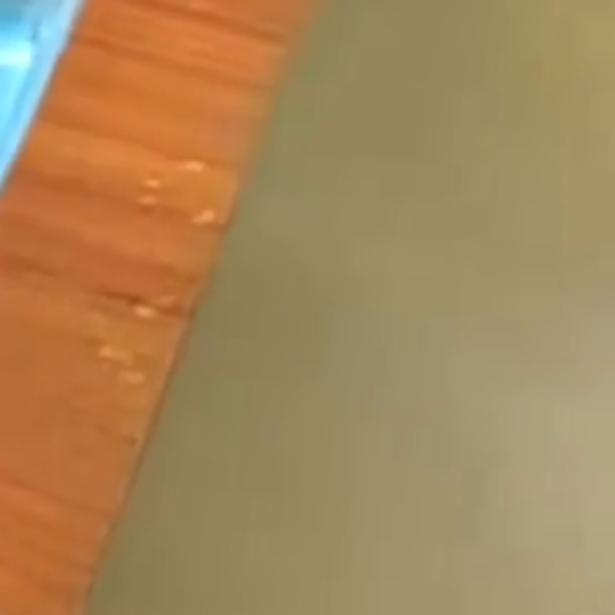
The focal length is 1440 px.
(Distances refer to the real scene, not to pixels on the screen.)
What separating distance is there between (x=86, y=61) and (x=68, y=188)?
0.184ft

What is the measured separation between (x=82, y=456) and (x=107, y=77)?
0.154 m

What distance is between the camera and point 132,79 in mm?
570

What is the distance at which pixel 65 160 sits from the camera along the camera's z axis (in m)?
0.555

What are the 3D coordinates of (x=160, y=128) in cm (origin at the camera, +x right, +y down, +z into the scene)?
(-5.8, -7.1, 56.6)

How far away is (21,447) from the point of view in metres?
0.517

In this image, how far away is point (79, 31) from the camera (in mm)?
573

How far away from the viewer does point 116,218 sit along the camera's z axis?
0.549 metres

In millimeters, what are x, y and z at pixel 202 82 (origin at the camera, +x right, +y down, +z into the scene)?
(-42, -91, 573)

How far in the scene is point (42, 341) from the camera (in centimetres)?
52.9

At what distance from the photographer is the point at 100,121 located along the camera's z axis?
56.3cm

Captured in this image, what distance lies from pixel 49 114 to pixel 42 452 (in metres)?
0.135

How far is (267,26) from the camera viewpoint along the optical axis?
0.582 m

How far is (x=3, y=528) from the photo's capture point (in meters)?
0.509

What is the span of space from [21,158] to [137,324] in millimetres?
82

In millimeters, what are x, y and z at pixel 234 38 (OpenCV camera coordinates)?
(-30, -110, 579)
